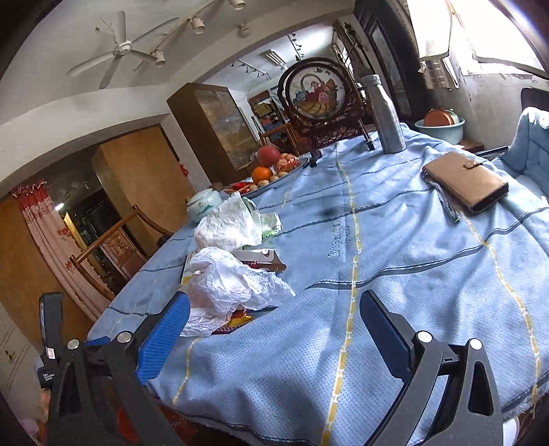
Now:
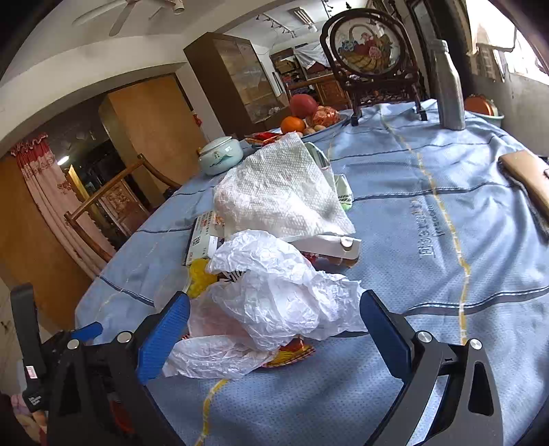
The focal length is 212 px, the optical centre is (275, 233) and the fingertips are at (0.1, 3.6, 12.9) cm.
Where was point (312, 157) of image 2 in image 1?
[246, 206]
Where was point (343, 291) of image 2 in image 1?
[264, 279]
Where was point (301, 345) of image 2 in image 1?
[244, 314]
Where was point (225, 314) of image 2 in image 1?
[199, 295]
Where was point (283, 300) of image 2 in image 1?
[226, 279]
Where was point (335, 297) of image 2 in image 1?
[259, 282]
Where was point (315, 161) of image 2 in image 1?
[248, 208]
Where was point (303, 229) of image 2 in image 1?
[234, 245]
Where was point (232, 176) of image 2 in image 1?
[204, 222]
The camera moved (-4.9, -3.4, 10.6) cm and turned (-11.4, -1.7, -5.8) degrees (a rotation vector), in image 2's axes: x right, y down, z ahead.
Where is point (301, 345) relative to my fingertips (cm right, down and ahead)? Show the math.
Match in image 1: (244, 314)
Lens distortion: noticeable, but triangulation still works here
Corrected for the turn = (244, 314) rotated by (11.4, 1.7, 5.8) degrees = (246, 265)
Disparity in y = 265 − 345 = -80 px
Pixels from centre = 265 − 233 = 32 px
Depth = (focal length × move down − pixels from centre × move ahead) ÷ disparity = (212 × (-3.4) − 32 × 10.6) ÷ (-80) = (-720.8 − 339.2) ÷ (-80) = -1060 ÷ (-80) = 13.2 cm
Right of the camera ≈ 1.8 cm
Down from the camera ≈ 7.8 cm
From the fingertips = (right, down, depth) − fingertips = (1.8, 7.8, 13.2) − (0.1, 3.6, 12.9) = (1.7, 4.2, 0.3) cm
Between the fingers? no
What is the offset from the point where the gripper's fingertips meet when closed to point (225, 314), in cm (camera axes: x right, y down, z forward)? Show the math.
Match in image 1: (199, 295)
Lens distortion: small
Corrected for the turn = (199, 295) rotated by (11.4, 1.7, 5.8) degrees = (205, 244)
Disparity in y = 244 − 314 = -70 px
Pixels from centre = 244 − 233 = 11 px
Depth = (focal length × move down − pixels from centre × move ahead) ÷ disparity = (212 × (-3.4) − 11 × 10.6) ÷ (-70) = (-720.8 − 116.6) ÷ (-70) = -837.4 ÷ (-70) = 12.0 cm
Right of the camera ≈ -3.1 cm
Down from the camera ≈ 4.9 cm
From the fingertips = (right, down, depth) − fingertips = (-3.1, 4.9, 12.0) − (0.1, 3.6, 12.9) = (-3.2, 1.3, -0.9) cm
Between the fingers? maybe
